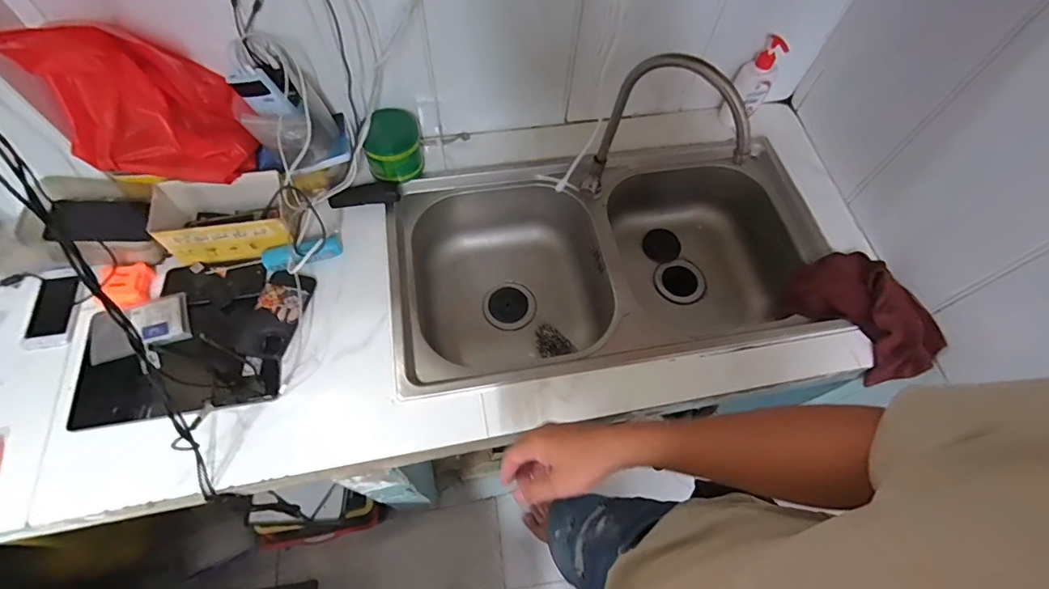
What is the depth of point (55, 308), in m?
0.753
